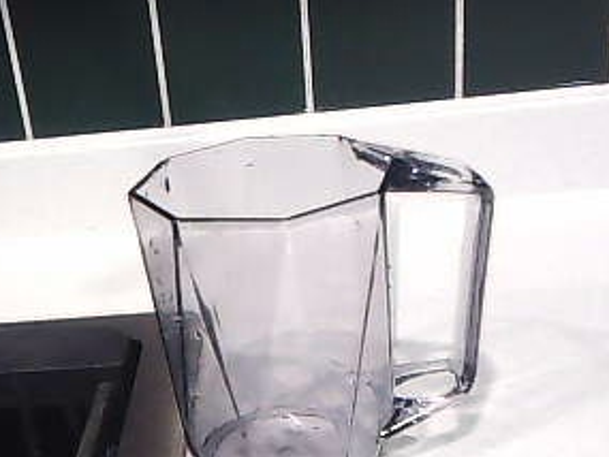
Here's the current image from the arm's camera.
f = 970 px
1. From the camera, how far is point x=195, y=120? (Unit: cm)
53.3 centimetres
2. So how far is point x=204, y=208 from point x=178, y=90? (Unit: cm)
24.2 centimetres
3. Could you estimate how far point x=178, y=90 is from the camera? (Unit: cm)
52.7 centimetres
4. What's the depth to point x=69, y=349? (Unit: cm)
40.3 centimetres
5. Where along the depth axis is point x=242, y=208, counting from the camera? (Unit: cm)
30.0 centimetres
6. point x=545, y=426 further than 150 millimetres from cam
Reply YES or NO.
YES
